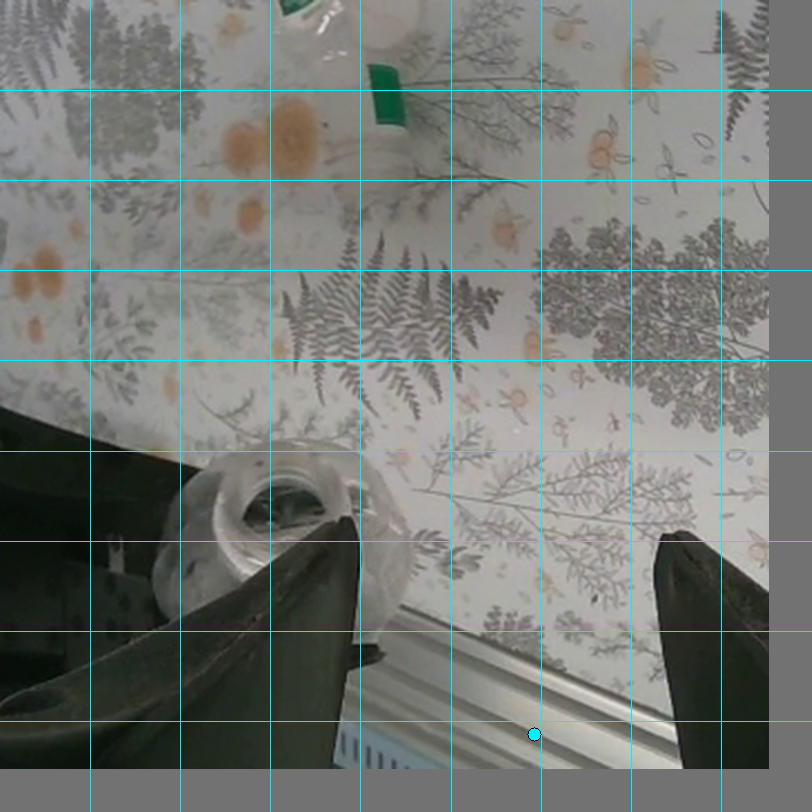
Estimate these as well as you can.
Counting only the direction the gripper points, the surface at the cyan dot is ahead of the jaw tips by 10 cm.
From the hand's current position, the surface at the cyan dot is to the right.
